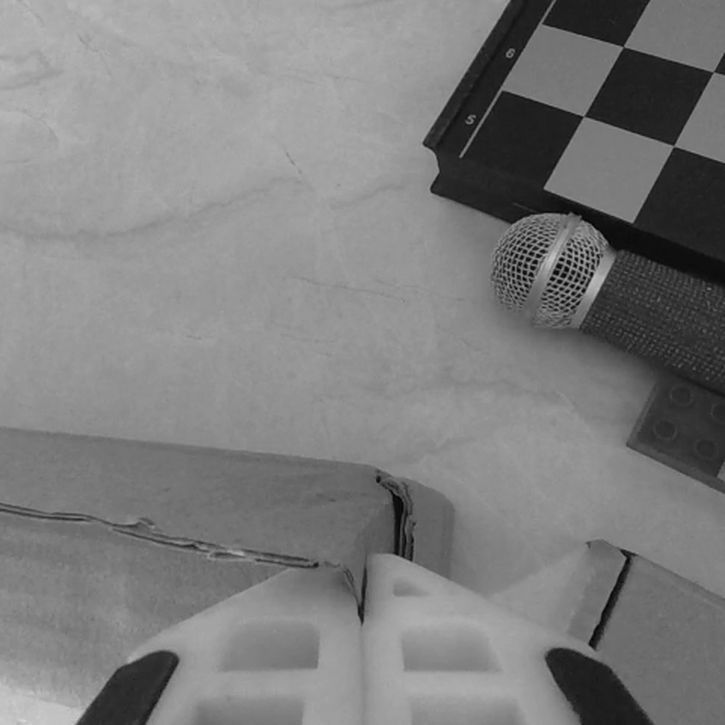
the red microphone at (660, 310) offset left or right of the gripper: 12.0 centimetres to the right
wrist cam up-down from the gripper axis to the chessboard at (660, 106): 6.0 centimetres up
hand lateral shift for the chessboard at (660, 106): 13.2 centimetres to the right
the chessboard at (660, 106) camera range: 25.5 centimetres
